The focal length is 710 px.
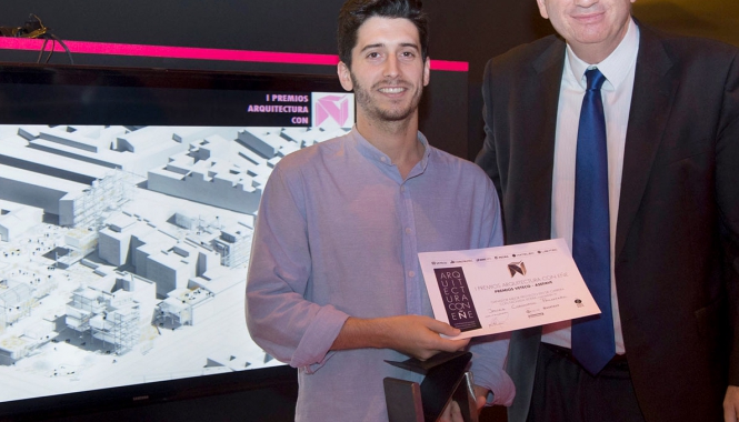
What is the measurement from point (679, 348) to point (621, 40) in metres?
0.71

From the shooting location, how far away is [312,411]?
5.18 ft

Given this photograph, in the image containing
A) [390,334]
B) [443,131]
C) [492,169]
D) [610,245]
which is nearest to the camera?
[390,334]

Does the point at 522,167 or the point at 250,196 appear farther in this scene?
the point at 250,196

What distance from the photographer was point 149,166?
1.91 m

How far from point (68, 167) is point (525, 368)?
1.25 meters

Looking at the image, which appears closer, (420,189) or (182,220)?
(420,189)

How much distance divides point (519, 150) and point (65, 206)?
45.6 inches

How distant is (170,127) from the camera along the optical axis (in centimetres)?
193

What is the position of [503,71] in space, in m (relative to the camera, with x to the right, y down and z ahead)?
(0.35, -0.37, 1.89)

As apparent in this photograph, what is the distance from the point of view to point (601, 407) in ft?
5.48

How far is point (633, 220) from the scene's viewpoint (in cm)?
161

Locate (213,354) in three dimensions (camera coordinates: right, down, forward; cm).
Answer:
(-45, 41, 204)

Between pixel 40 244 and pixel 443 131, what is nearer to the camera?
pixel 40 244

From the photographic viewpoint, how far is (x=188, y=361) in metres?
2.01

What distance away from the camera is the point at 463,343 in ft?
4.49

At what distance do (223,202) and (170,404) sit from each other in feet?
2.08

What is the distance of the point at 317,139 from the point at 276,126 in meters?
0.14

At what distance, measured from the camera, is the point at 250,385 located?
2094mm

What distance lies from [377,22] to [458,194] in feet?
1.45

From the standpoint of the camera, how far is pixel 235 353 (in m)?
2.08

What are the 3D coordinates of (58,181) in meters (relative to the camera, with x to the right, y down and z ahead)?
(-0.80, -0.08, 1.79)

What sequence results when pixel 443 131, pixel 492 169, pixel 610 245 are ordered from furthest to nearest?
pixel 443 131 → pixel 492 169 → pixel 610 245
